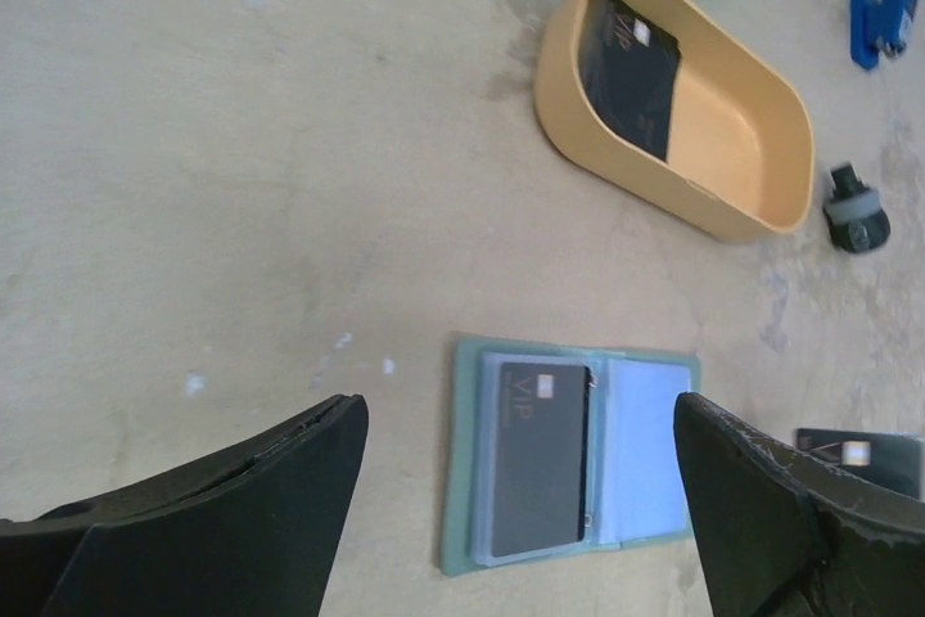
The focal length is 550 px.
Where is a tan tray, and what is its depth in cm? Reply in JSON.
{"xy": [732, 183], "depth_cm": 36.5}
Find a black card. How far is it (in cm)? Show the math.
Position in the image: (544, 388)
Edges: (536, 549), (544, 365)
Span in pixels = sqrt((544 - 536)^2 + (549 - 365)^2) = 184 px
Actual span: about 8.5 cm
Depth = focal length * actual span / span in pixels = 550 * 8.5 / 184 = 25.4 cm
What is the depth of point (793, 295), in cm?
40.1
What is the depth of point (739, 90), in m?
0.354
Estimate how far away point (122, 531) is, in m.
0.061
